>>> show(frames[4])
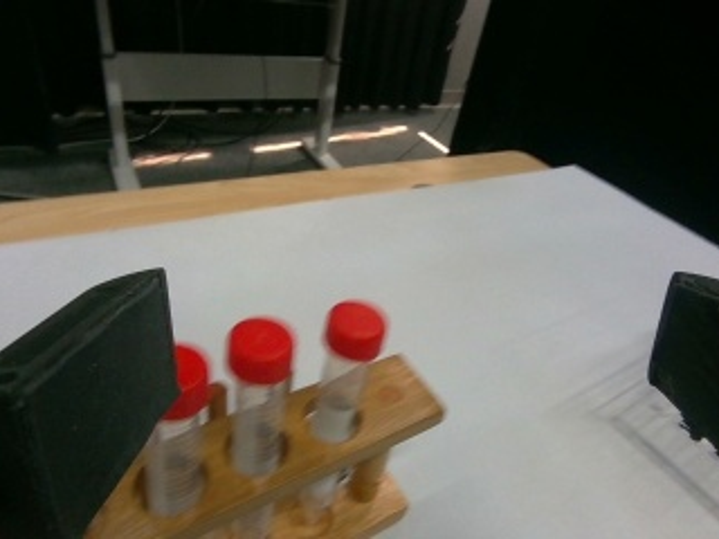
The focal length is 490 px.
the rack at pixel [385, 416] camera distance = 192 millimeters
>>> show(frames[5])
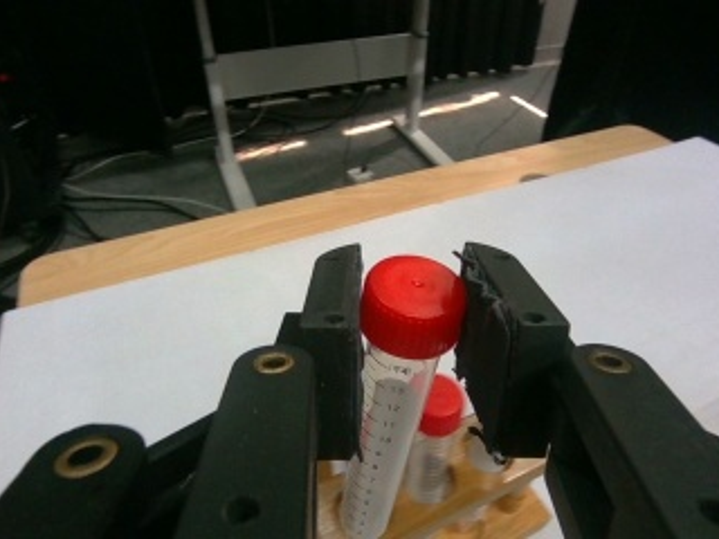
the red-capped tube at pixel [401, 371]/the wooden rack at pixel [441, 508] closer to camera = the red-capped tube
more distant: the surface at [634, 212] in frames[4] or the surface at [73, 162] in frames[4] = the surface at [73, 162] in frames[4]
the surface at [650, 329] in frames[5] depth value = 376 millimeters
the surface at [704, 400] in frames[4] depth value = 75 millimeters
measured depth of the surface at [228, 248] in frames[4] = 405 millimeters
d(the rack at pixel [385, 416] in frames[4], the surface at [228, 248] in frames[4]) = 256 millimeters
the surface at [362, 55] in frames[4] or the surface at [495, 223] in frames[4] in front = the surface at [495, 223] in frames[4]
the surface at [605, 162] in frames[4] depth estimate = 1265 millimeters
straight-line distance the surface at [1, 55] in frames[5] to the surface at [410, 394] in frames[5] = 2063 millimeters
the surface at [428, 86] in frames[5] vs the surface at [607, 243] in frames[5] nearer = the surface at [607, 243] in frames[5]
